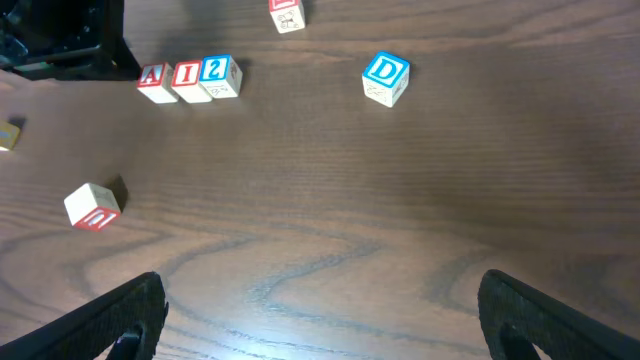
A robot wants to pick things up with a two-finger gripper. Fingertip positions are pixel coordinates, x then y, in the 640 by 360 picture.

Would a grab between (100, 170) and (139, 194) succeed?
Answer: No

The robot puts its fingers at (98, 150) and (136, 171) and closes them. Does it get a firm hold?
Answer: No

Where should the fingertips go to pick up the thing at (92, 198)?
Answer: [[92, 249], [106, 173]]

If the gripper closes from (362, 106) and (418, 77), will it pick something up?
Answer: Yes

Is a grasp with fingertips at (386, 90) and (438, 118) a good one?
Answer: No

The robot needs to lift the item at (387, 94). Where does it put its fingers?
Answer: [[360, 116], [404, 52]]

